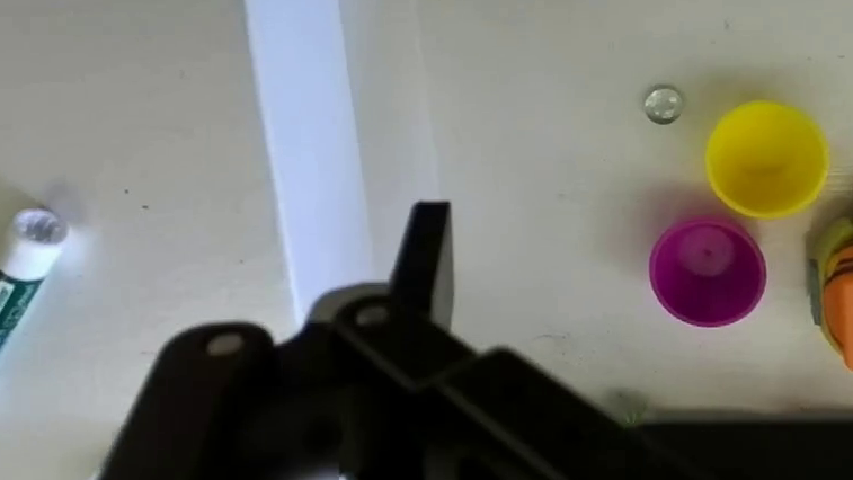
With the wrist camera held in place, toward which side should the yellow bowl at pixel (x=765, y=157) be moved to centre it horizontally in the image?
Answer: left
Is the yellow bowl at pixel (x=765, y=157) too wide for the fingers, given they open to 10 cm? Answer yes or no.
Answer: no
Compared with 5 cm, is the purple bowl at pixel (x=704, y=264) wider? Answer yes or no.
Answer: yes
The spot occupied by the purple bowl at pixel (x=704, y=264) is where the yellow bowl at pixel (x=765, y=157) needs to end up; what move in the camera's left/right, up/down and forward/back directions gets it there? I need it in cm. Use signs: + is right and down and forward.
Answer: (-2.7, 6.1, 2.3)
